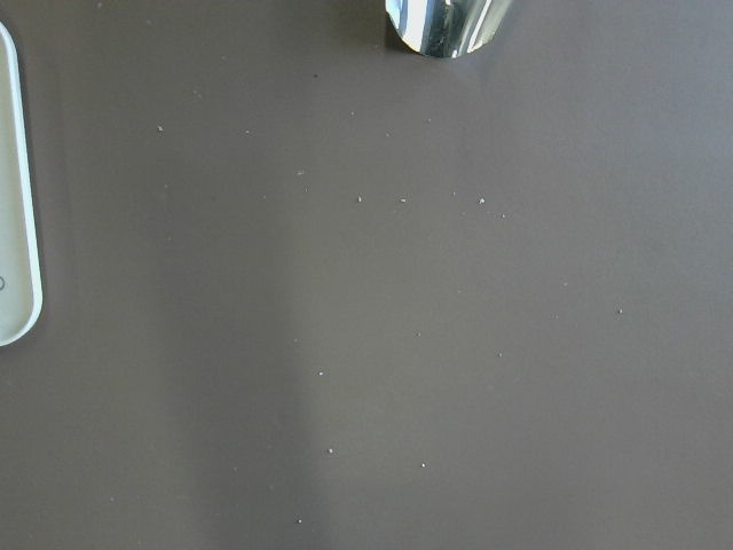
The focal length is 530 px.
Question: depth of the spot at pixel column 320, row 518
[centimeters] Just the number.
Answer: 37.8

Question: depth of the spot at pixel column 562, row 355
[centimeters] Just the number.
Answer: 36.3

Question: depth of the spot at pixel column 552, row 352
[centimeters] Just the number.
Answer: 36.2

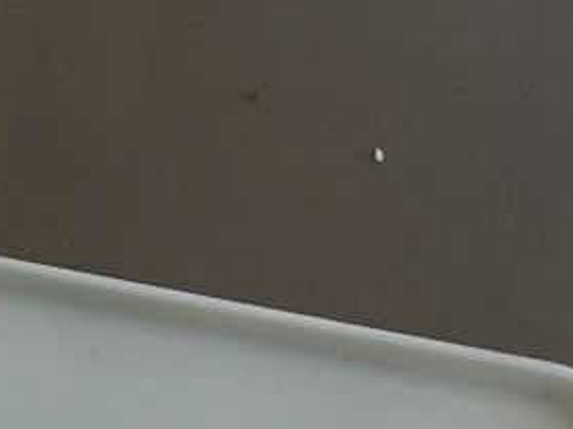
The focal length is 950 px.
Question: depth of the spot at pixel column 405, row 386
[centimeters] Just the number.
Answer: 25.2

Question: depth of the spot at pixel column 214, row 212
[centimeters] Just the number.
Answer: 25.8

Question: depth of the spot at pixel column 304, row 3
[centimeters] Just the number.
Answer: 25.9

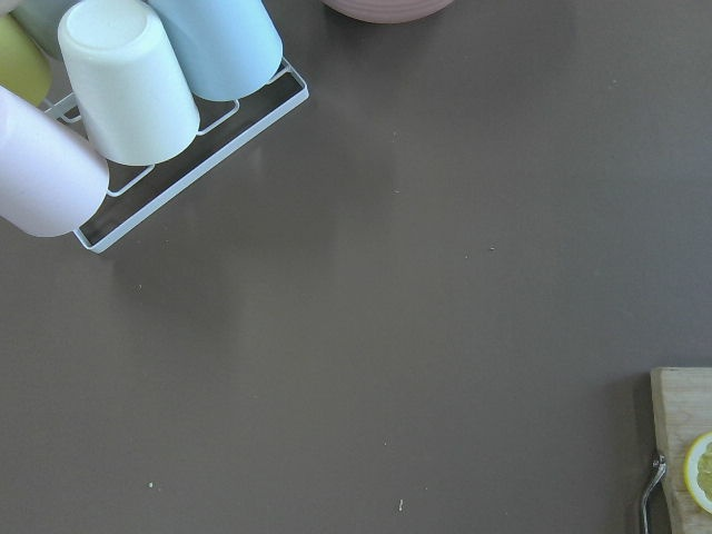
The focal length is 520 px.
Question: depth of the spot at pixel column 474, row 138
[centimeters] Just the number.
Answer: 43.3

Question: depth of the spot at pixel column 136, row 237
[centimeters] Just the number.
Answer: 42.6

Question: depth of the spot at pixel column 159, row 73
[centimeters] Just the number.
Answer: 30.7

